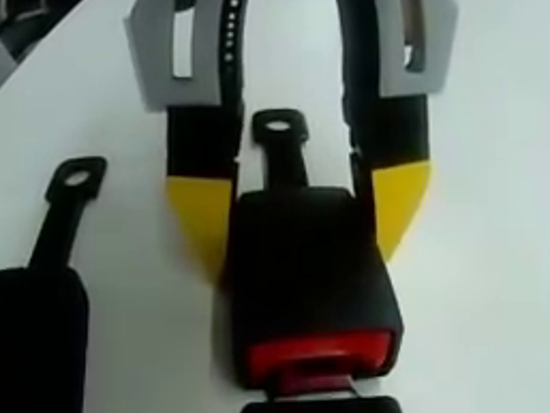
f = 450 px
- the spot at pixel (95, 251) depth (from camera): 17 cm
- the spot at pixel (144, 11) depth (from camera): 11 cm
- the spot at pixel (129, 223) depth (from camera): 18 cm
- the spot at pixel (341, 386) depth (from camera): 12 cm
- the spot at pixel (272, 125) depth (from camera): 22 cm
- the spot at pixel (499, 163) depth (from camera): 21 cm
